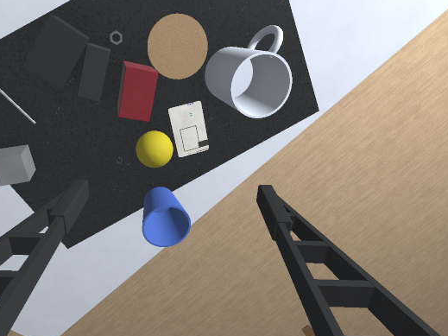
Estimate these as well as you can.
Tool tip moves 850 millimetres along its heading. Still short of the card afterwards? no
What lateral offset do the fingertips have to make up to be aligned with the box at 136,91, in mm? 55 millimetres to the left
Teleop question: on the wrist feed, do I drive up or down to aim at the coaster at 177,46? up
